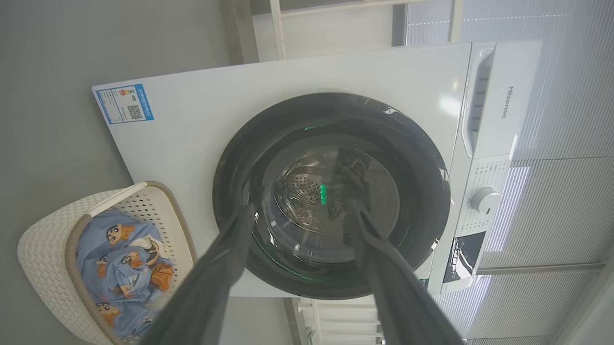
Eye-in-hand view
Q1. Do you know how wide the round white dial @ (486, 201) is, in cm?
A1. 5 cm wide.

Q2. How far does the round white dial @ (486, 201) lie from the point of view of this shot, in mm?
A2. Its depth is about 448 mm.

